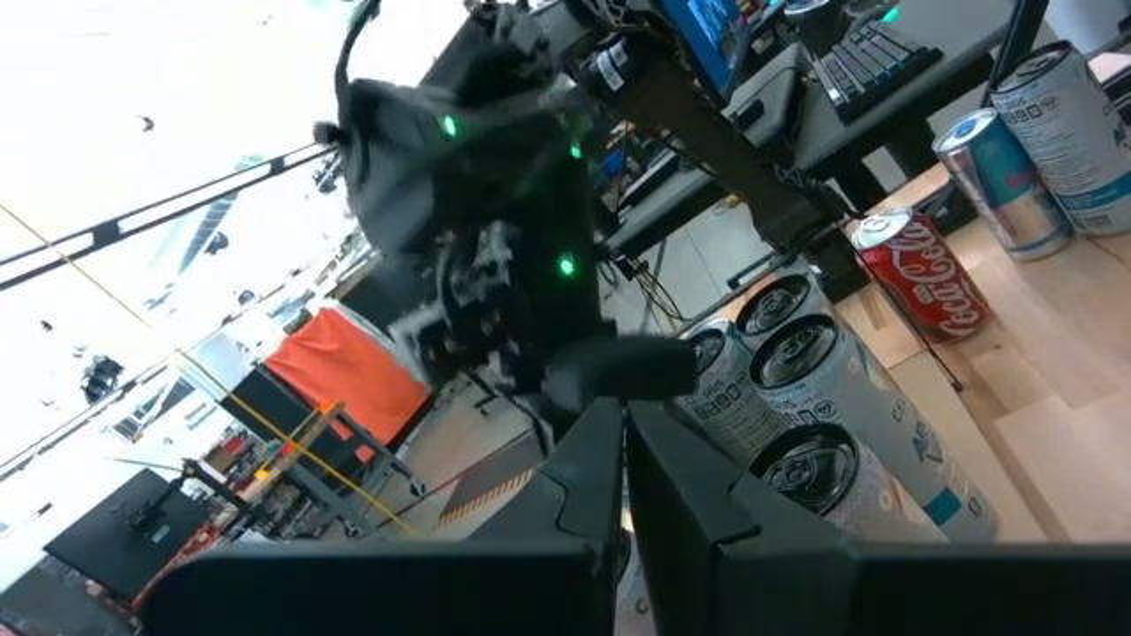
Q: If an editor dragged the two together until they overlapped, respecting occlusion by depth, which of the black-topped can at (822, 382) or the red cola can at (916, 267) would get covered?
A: the red cola can
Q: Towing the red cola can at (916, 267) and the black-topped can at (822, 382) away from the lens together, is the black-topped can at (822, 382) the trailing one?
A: yes
